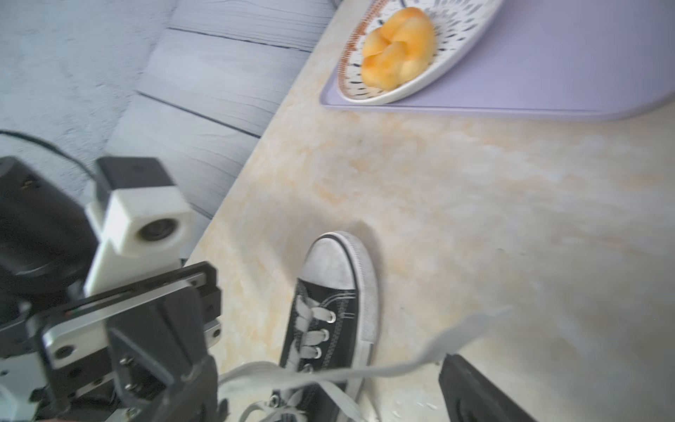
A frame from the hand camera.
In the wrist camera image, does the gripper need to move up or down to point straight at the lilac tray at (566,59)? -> Up.
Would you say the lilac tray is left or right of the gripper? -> Right.
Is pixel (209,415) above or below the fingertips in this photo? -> Below.
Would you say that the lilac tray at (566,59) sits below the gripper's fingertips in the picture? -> No.
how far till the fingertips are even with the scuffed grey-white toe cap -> Approximately 11.5 centimetres.
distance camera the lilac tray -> Approximately 17.6 centimetres.
